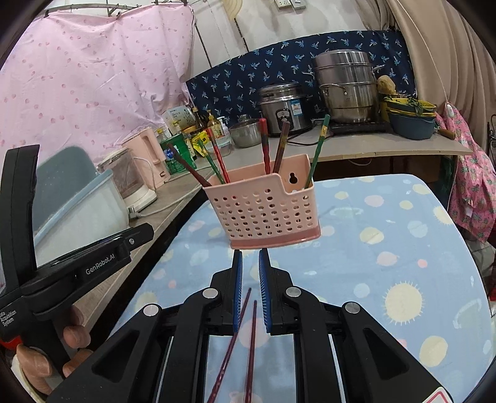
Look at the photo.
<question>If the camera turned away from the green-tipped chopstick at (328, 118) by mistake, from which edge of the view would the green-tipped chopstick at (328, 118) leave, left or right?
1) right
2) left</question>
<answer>1</answer>
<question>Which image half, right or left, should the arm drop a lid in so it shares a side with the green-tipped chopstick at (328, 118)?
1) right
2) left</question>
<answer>1</answer>
